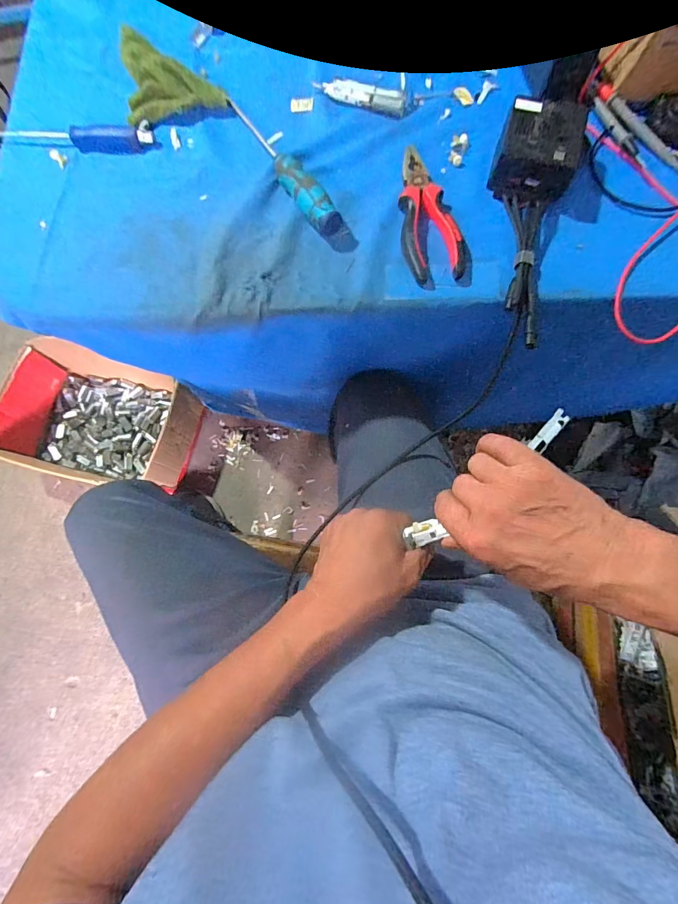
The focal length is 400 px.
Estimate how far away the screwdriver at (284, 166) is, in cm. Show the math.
Edge pixels: (230, 100), (347, 249)
True span parallel to the image plane: about 20.0 cm
Span in pixels = sqrt((347 - 230)^2 + (249 - 100)^2) = 189 px
Depth = focal length * true span / span in pixels = 400 * 20.0 / 189 = 42.3 cm
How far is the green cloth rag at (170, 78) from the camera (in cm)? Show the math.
Edge pixels: (128, 101), (230, 101)
True span parallel to the image plane: about 11.5 cm
Span in pixels = 230 - 128 = 102 px
Depth = focal length * true span / span in pixels = 400 * 11.5 / 102 = 45.1 cm
